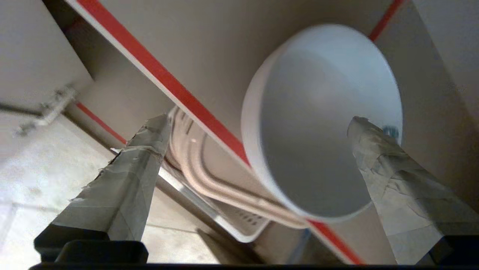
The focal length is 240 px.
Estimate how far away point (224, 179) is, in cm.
29.0
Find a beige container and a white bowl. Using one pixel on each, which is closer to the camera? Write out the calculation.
Beige container: at (217, 176), depth ≈ 28.7 cm
White bowl: at (323, 81), depth ≈ 18.0 cm
Depths: 18.0 < 28.7
Closer to the camera: white bowl
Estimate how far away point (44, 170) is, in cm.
54.0
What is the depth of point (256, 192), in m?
0.30
